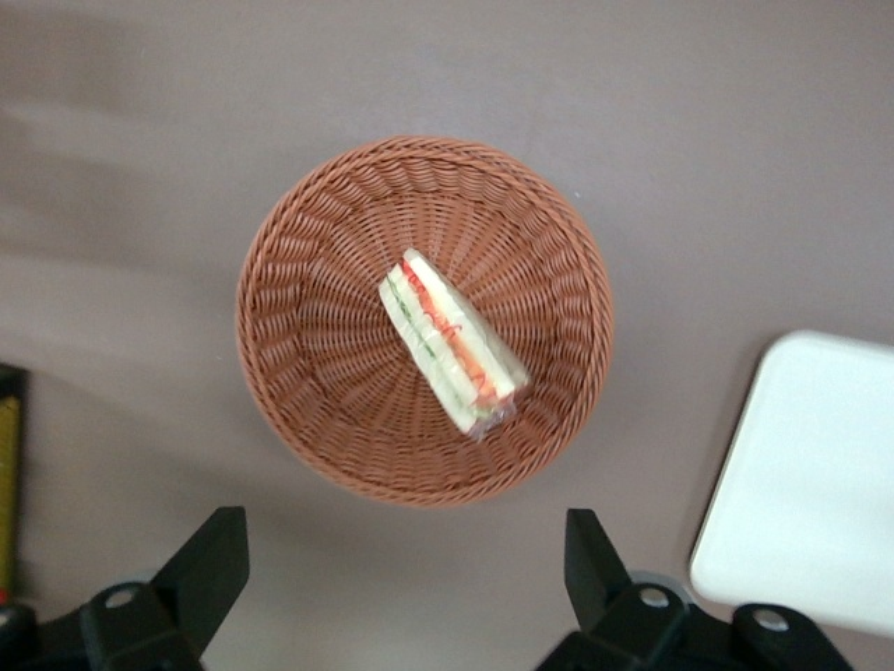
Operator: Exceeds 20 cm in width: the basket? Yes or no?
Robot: Yes.
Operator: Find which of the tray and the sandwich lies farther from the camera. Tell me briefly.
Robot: The tray, by depth.
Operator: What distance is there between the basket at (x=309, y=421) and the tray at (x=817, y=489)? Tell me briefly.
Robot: 46.7 cm
